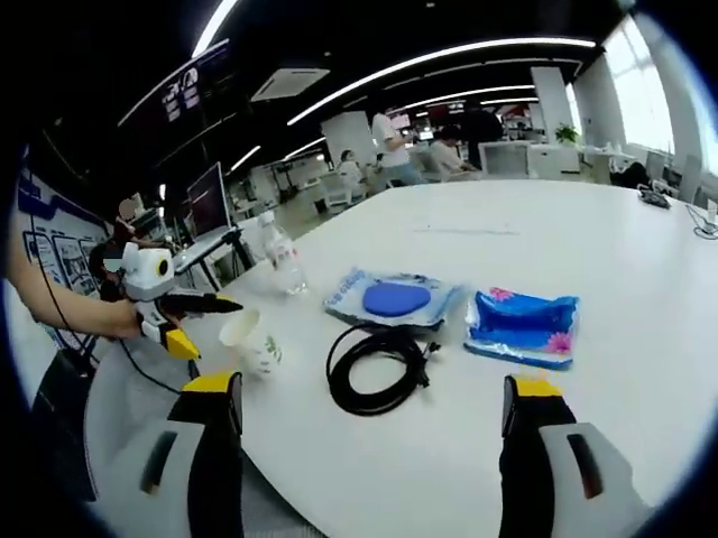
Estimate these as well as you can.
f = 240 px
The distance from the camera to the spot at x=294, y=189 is 209.3 inches.
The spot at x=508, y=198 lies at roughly 24.9 inches from the camera.
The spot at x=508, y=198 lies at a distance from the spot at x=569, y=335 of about 23.1 inches.
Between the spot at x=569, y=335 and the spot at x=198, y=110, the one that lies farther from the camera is the spot at x=198, y=110.
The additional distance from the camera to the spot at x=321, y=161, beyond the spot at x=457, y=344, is 197.4 inches.
